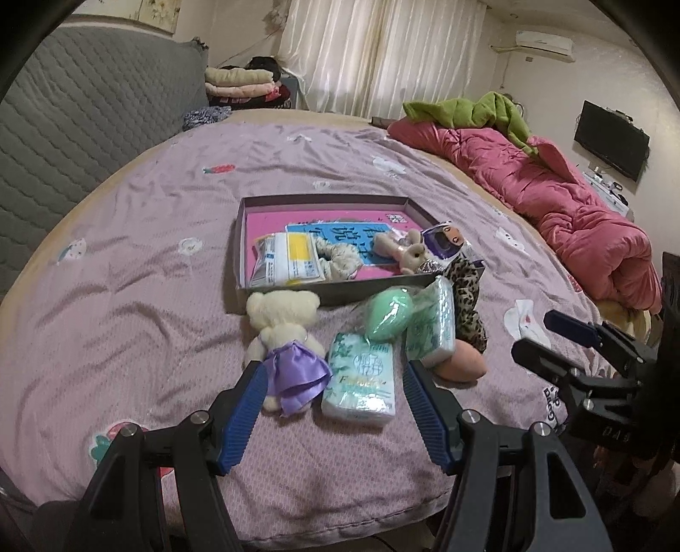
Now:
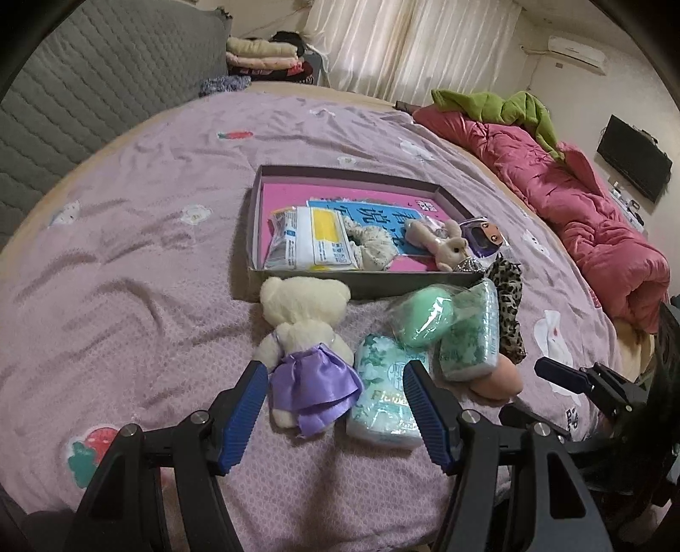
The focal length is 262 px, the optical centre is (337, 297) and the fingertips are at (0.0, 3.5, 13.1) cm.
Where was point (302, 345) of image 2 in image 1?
[280, 343]
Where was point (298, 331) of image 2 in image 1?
[276, 332]
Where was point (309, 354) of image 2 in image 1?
[285, 349]
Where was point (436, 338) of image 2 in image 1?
[397, 331]
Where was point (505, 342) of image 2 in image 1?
[464, 330]
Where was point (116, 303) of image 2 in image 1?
[129, 323]
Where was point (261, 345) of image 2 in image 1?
[250, 347]
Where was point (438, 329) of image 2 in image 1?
[397, 323]
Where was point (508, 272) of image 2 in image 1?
[463, 268]
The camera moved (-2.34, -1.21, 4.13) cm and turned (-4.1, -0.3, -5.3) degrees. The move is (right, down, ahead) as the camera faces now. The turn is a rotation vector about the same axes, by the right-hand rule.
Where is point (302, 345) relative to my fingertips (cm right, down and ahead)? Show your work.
Same point in image 1: (280, 343)
Lens distortion: small
Without the rotation = (280, 343) rotated by (4.1, 0.3, 5.3) degrees = (279, 319)
Shift in y = 319 - 345 = -26 px
Pixels from centre = 319 - 297 = 22 px
Depth = (focal length * move down - pixels from centre * move ahead) / shift = (262 * (-1.21) - 22 * 4.13) / (-26) = (-317.02 - 90.86) / (-26) = -407.88 / (-26) = 15.7 cm
Right of the camera = (x - centre x) * depth / focal length = (302 - 337) * 15.7 / 262 = -2.1 cm
Down from the camera = (y - centre y) * depth / focal length = (345 - 297) * 15.7 / 262 = 2.9 cm
Offset = (right, down, depth) - fingertips = (-2.1, 2.9, 15.7) - (0.0, 3.5, 13.1) = (-2.1, -0.6, 2.6) cm
Between the fingers? no
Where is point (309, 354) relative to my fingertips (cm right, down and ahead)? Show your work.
Same point in image 1: (285, 349)
Lens distortion: small
Without the rotation = (285, 349) rotated by (4.1, 0.3, 5.3) degrees = (283, 325)
Shift in y = 325 - 354 = -29 px
Pixels from centre = 325 - 297 = 28 px
Depth = (focal length * move down - pixels from centre * move ahead) / shift = (262 * (-1.21) - 28 * 4.13) / (-29) = (-317.02 - 115.64) / (-29) = -432.66 / (-29) = 14.9 cm
Right of the camera = (x - centre x) * depth / focal length = (309 - 337) * 14.9 / 262 = -1.6 cm
Down from the camera = (y - centre y) * depth / focal length = (354 - 297) * 14.9 / 262 = 3.2 cm
Offset = (right, down, depth) - fingertips = (-1.6, 3.2, 14.9) - (0.0, 3.5, 13.1) = (-1.6, -0.3, 1.8) cm
Between the fingers? no
